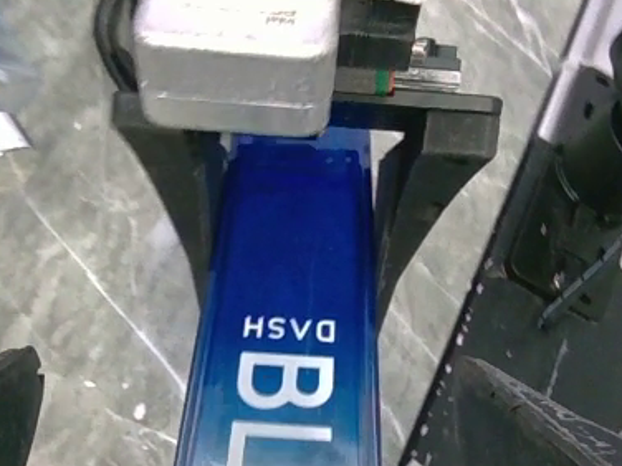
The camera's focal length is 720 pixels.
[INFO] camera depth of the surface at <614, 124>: 44.0 cm
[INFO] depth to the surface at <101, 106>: 42.6 cm
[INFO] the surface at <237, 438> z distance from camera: 20.1 cm
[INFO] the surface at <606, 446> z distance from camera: 9.6 cm
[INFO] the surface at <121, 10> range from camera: 45.3 cm
